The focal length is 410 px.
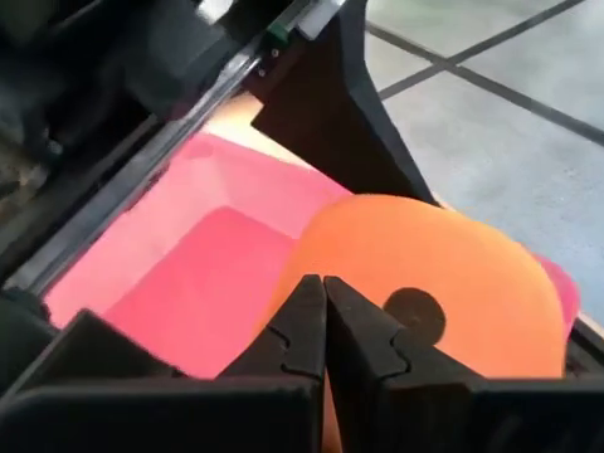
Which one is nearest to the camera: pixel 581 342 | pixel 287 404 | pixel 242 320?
pixel 287 404

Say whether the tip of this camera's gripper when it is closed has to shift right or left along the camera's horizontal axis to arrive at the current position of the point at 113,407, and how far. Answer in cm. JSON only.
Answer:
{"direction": "left", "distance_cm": 2.2}

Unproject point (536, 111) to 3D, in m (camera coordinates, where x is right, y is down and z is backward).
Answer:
(0.922, -0.453, -1.633)

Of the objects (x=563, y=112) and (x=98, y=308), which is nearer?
(x=98, y=308)

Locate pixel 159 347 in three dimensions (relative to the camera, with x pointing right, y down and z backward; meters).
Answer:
(-0.092, 0.078, -0.258)

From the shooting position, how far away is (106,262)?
0.313 meters

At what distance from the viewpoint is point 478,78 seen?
1.852 meters

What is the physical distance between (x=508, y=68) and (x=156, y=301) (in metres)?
2.037

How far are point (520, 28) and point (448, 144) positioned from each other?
1.023 metres

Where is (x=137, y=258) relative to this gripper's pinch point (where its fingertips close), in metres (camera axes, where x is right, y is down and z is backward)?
(-0.134, 0.006, -0.202)

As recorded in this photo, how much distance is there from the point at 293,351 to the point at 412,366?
1.9 cm

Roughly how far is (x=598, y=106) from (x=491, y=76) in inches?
17.21

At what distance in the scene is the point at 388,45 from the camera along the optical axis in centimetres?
216.5

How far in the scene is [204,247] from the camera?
30.9 cm

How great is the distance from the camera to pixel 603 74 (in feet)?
5.681

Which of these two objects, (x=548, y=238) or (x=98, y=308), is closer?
(x=98, y=308)

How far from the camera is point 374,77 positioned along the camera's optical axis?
197.4cm

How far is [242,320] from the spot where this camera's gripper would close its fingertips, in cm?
16.4

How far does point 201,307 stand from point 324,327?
0.696 feet

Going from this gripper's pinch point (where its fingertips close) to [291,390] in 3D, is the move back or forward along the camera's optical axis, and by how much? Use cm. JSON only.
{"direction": "back", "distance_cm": 7.5}

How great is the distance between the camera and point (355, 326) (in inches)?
3.03

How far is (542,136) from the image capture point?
1.532 m

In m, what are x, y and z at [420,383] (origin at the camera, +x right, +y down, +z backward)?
(0.017, 0.022, -0.058)

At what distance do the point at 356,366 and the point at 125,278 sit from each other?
26.8cm

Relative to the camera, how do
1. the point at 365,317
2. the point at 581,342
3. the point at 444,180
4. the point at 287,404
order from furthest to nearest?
the point at 444,180, the point at 581,342, the point at 365,317, the point at 287,404

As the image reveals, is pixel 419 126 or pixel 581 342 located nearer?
pixel 581 342

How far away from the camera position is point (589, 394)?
0.035m
